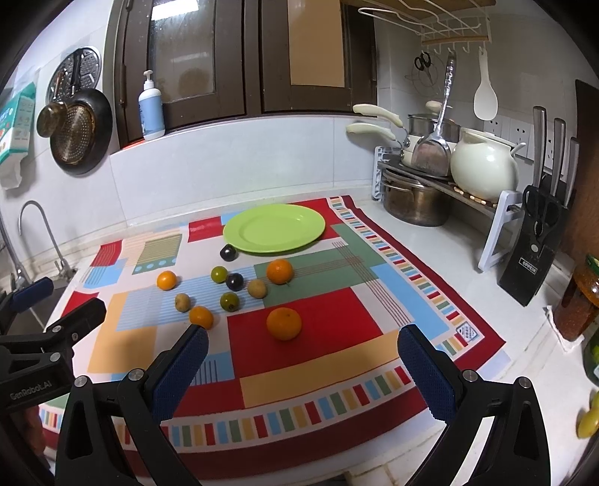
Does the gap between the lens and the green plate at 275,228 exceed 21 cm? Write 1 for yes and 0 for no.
1

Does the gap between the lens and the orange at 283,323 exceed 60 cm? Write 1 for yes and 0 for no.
0

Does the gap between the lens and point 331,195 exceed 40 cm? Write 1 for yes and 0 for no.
1

